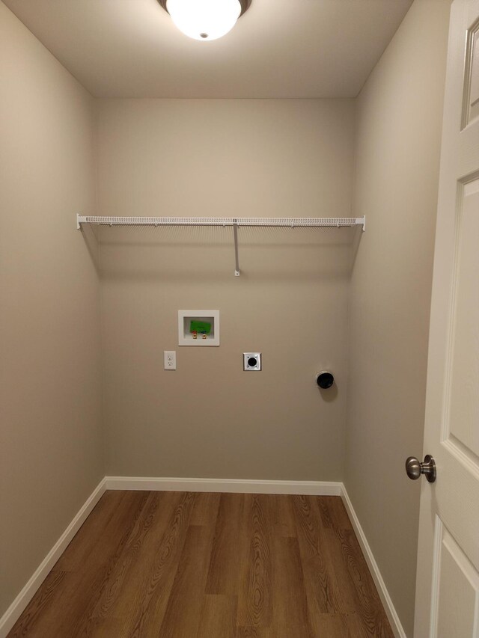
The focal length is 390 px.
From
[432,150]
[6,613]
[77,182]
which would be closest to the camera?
[432,150]

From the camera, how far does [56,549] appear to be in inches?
79.4

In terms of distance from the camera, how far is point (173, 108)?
95.3 inches

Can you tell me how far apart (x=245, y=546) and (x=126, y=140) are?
98.7 inches

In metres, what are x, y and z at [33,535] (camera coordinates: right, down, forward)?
(-0.96, 1.01, 1.81)

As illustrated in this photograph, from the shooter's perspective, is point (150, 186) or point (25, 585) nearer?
point (25, 585)

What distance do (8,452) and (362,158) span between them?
2307mm

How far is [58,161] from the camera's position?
6.62 ft

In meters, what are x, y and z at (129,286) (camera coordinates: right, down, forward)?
(-0.72, -0.21, 2.56)

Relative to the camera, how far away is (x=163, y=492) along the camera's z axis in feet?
8.82

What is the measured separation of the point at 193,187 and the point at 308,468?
202cm

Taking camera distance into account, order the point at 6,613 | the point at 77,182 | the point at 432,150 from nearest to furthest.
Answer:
the point at 432,150, the point at 6,613, the point at 77,182

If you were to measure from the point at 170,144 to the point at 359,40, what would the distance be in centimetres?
120

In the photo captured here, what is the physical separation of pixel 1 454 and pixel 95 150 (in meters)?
1.83

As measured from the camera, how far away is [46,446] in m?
1.91

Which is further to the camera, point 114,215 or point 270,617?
point 114,215

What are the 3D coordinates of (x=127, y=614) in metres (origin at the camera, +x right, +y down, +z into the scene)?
(-0.49, 1.30, 1.71)

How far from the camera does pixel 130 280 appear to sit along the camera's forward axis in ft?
8.38

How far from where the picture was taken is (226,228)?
2.50 meters

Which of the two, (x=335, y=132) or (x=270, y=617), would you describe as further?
(x=335, y=132)

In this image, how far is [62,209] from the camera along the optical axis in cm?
206

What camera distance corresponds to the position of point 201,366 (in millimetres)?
2611

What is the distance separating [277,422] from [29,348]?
1590mm
